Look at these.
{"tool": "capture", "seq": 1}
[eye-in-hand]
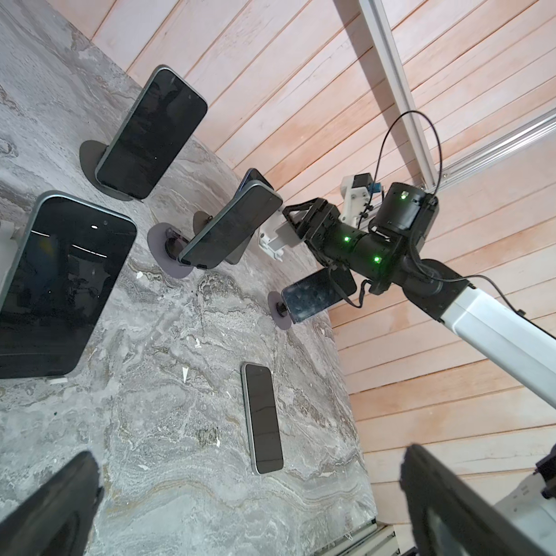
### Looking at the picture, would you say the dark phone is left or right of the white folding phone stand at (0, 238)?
right

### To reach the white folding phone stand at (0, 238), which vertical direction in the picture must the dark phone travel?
up

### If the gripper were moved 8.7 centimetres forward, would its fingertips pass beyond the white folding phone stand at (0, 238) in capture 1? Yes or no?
no

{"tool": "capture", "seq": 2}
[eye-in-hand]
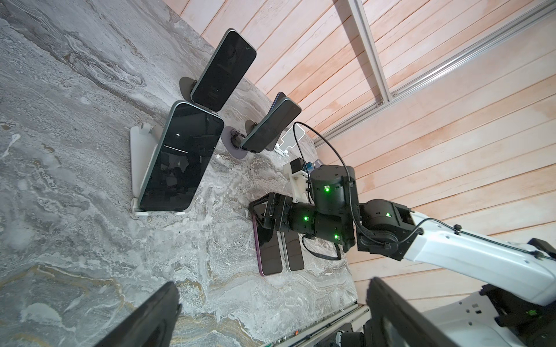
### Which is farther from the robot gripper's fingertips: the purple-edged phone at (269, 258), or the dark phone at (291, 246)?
dark phone

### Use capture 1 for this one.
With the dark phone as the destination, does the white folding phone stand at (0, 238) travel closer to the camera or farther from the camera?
farther

